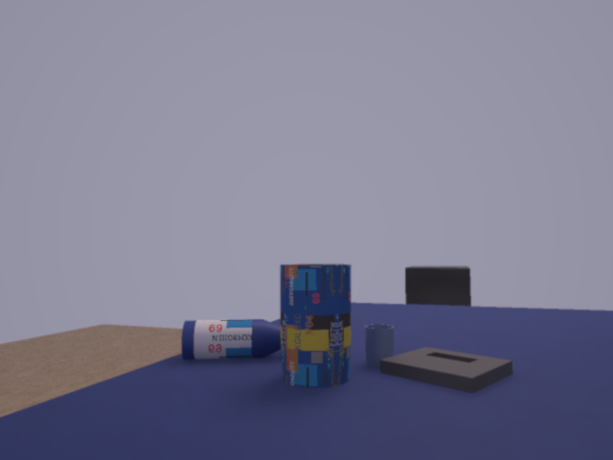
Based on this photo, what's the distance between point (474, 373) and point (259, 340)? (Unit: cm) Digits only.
25.7
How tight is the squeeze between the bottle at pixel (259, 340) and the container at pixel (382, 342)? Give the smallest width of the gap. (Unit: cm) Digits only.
8.9
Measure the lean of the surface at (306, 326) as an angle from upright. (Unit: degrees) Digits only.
1
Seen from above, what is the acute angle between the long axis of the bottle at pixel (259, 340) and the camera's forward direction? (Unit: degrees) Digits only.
84
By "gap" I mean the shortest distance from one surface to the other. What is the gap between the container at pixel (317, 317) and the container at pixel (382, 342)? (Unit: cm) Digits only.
4.4
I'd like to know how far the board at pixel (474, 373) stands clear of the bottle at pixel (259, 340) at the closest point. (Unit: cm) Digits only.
11.9
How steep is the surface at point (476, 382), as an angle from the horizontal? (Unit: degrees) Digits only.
90
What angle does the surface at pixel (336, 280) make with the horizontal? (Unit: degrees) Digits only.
90
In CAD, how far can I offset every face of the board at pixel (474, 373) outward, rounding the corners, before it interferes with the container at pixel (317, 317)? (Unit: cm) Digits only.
4.0
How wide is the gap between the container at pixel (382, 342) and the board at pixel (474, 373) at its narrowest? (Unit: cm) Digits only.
0.7
